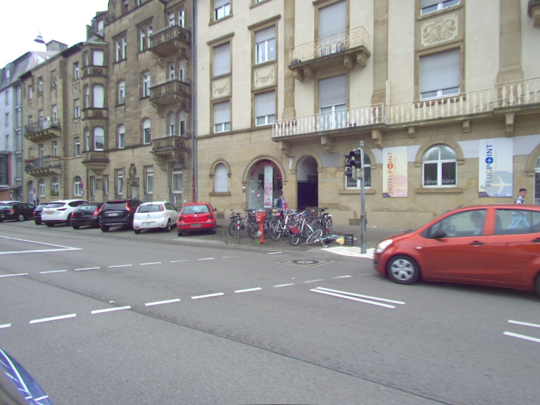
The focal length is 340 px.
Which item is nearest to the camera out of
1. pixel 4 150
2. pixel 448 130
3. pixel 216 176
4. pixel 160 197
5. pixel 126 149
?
pixel 448 130

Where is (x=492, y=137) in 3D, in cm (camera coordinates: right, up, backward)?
(859, 243, -1269)

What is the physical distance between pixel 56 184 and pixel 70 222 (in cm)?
2018

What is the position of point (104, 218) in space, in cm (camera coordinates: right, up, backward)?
(-845, -80, -1748)

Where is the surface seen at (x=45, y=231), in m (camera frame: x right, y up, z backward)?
(-13.79, -1.73, -21.20)

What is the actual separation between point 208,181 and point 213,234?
294 inches

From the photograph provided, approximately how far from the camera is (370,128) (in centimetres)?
1472

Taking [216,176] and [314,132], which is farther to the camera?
[216,176]

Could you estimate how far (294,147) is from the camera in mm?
18174

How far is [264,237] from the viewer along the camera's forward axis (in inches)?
480

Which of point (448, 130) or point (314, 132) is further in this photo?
point (314, 132)

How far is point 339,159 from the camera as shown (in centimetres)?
1649

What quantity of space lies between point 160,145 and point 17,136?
3153 centimetres

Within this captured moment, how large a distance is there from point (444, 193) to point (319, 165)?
8.04 meters

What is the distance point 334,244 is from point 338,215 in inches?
209

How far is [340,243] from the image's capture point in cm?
1103

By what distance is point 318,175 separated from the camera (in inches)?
679

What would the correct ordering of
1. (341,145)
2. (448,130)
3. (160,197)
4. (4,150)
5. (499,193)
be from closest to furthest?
(499,193) → (448,130) → (341,145) → (160,197) → (4,150)

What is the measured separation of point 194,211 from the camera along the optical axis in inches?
583

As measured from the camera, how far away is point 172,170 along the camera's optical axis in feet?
81.2

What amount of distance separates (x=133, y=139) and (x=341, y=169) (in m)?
18.4

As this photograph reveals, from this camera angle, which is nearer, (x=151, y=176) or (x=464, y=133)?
(x=464, y=133)

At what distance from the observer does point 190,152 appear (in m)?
23.2
